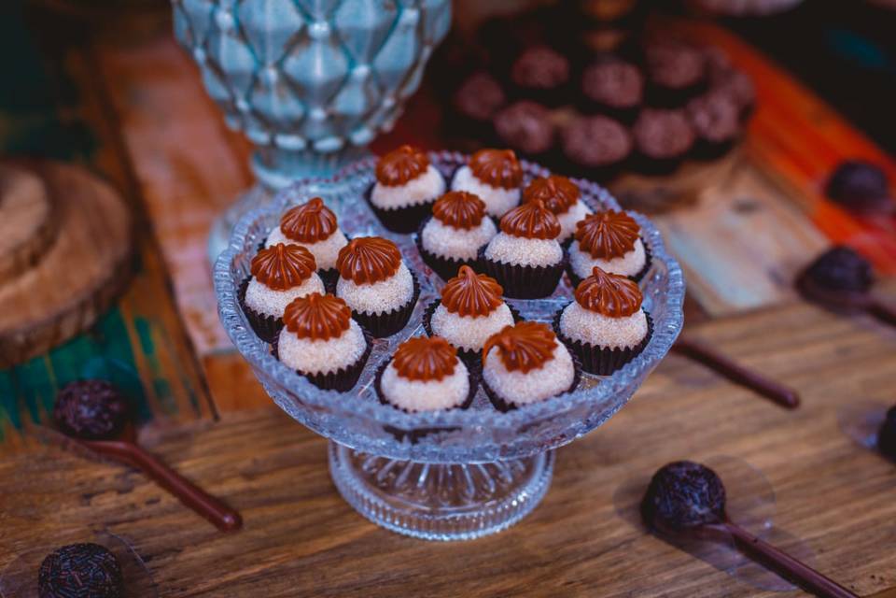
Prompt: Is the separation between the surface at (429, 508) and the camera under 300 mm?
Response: No.

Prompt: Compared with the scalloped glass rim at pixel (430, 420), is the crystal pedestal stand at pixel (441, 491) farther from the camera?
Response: Yes.

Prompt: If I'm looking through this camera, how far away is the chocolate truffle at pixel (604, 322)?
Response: 603 mm.

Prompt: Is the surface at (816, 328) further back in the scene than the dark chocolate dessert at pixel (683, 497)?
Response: Yes.

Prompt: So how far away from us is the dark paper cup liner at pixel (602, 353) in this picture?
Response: 609 mm.

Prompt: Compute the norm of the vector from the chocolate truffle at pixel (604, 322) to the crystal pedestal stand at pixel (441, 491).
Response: 116 mm.

